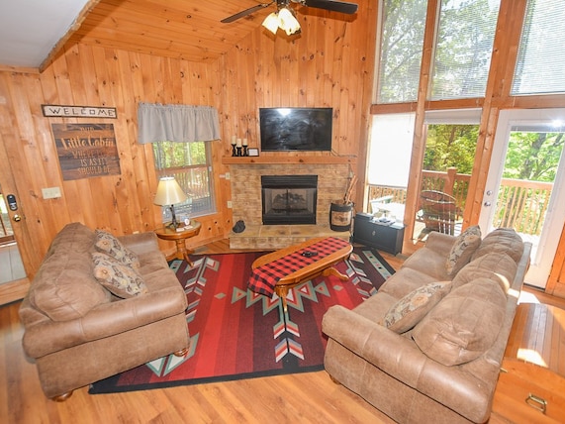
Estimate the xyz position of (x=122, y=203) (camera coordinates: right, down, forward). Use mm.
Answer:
(-2260, -120, 3974)

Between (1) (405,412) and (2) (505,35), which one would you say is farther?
(2) (505,35)

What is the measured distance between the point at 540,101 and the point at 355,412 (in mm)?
3707

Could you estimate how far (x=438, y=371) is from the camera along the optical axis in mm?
1480

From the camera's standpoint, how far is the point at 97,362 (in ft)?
6.78

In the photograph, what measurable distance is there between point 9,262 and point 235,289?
129 inches

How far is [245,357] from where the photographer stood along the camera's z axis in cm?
244

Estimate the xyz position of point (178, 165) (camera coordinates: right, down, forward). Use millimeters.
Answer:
(-1691, -754, 4559)

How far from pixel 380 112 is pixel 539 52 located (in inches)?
76.2

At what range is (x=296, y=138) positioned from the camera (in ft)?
15.3

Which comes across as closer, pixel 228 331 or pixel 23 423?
pixel 23 423

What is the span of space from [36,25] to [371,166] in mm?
4284

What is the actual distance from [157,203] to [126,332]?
192cm

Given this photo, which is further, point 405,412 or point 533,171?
point 533,171

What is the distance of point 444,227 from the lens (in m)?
4.07

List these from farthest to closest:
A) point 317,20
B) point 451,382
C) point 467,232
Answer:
1. point 317,20
2. point 467,232
3. point 451,382

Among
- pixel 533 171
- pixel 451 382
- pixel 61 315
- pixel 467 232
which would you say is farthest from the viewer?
pixel 533 171

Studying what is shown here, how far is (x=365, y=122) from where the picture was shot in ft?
15.0

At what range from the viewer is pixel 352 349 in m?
1.83

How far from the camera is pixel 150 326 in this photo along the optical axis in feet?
7.23

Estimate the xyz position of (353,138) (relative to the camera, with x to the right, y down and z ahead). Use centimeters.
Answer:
(124, -128, 470)

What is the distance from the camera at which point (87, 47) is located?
11.2ft

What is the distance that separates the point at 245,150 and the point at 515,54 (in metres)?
3.75
